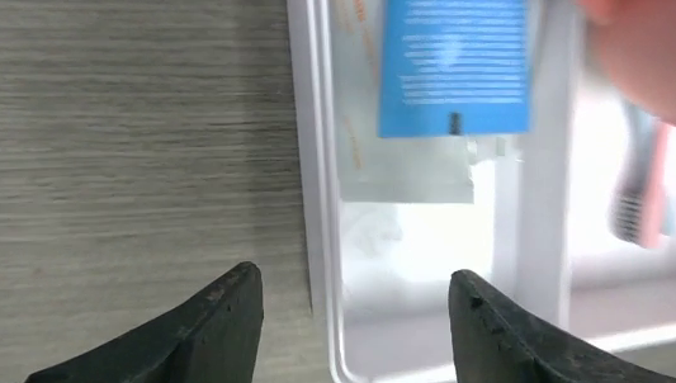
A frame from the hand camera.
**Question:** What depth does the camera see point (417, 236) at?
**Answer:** About 204 millimeters.

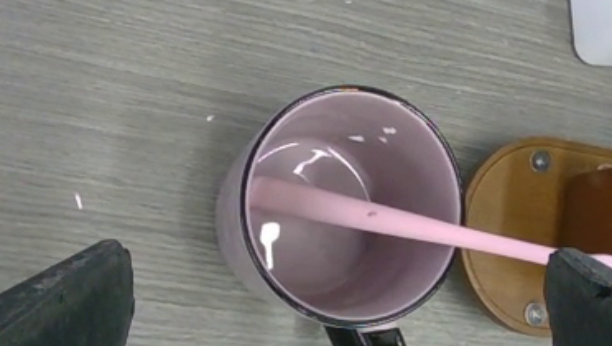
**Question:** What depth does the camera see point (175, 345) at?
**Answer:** About 322 millimeters.

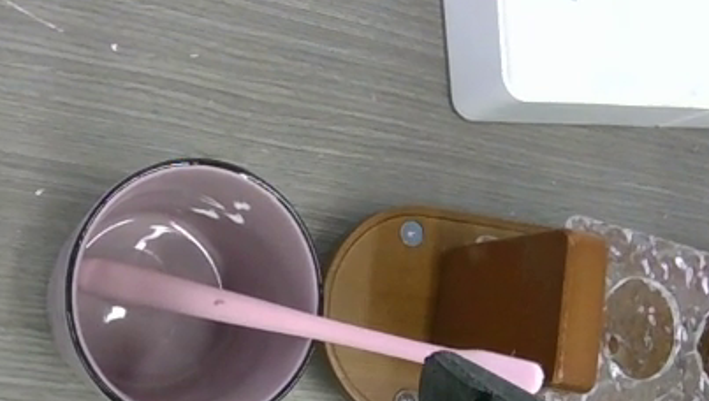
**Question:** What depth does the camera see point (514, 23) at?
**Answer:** About 426 millimeters.

